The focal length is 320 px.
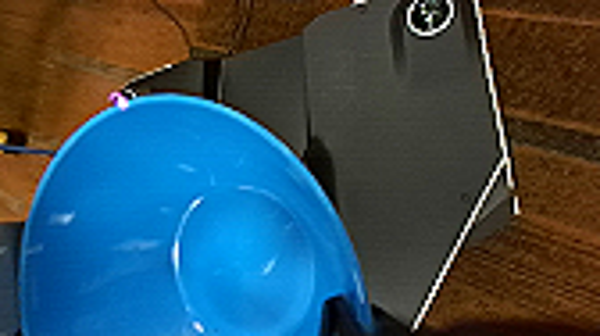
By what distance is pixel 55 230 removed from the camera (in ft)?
0.485

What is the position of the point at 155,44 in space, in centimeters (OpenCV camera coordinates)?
(-43.0, -36.9, 96.6)

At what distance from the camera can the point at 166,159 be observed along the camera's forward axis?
0.154m

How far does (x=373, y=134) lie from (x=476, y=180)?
0.438 ft

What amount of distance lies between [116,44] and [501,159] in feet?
3.679

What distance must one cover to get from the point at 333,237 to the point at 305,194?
21 millimetres

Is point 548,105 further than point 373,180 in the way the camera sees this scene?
Yes

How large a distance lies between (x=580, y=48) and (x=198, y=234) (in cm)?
72.9

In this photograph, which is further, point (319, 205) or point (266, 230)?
point (266, 230)

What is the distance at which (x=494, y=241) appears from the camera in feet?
1.994

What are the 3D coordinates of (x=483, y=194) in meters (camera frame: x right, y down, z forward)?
(0.200, 0.029, 0.350)

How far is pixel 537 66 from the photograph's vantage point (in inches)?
23.61

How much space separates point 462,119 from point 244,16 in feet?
2.195

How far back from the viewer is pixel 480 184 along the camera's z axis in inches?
14.02

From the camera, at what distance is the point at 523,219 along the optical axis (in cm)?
59.4

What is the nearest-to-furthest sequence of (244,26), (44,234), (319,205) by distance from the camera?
1. (319,205)
2. (44,234)
3. (244,26)

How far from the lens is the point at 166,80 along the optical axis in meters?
0.605

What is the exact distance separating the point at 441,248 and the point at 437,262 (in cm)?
1.7

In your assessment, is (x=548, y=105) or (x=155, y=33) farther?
(x=155, y=33)

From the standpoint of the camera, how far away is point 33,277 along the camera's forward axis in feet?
0.474

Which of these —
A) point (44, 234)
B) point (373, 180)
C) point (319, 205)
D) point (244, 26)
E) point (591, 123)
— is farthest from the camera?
point (244, 26)

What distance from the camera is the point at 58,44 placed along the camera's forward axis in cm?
114.7

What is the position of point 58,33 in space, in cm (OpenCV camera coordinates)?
(-85.7, -47.8, 115.0)
